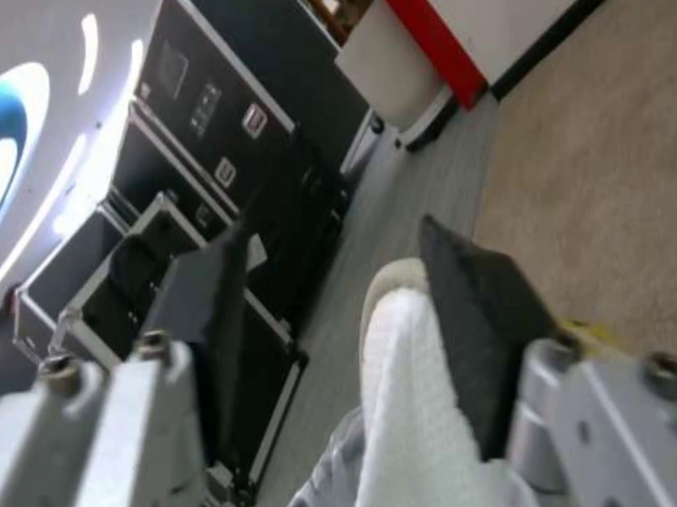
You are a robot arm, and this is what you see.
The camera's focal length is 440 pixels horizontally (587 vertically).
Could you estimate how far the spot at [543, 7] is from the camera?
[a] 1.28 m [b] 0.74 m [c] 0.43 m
a
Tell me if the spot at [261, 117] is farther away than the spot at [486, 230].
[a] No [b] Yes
b
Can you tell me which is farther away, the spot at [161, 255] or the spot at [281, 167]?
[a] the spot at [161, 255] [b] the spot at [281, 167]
b
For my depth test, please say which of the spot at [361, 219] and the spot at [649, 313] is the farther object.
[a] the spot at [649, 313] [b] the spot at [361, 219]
b
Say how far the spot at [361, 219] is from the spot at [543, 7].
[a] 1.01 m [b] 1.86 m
a
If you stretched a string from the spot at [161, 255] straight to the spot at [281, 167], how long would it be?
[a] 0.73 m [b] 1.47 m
a
